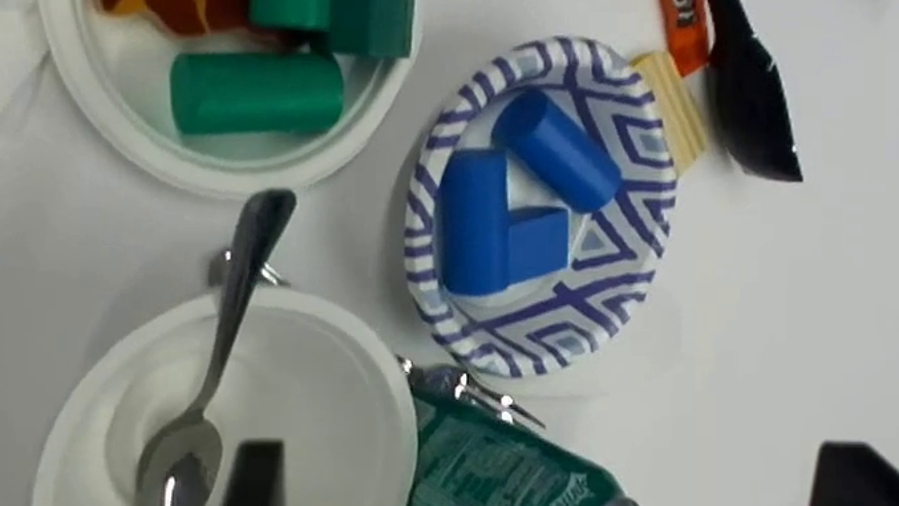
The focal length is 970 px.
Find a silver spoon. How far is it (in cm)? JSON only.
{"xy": [233, 304], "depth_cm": 32.8}
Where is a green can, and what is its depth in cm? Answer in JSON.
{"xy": [507, 496], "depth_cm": 36.3}
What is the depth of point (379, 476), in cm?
38.1
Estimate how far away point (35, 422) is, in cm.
38.3
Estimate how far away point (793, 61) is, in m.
0.549
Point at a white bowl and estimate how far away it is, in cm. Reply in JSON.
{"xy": [335, 401], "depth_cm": 38.4}
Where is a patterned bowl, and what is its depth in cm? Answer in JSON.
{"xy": [619, 275], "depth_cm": 47.6}
